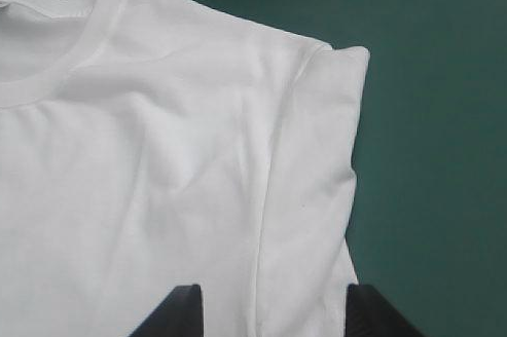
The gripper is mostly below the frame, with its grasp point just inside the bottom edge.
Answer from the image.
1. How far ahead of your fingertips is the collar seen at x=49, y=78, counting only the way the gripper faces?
It's 27.8 centimetres.
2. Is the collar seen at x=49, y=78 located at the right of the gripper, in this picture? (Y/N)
N.
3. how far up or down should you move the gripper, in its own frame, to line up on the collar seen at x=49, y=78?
Nudge it 1.5 centimetres up.
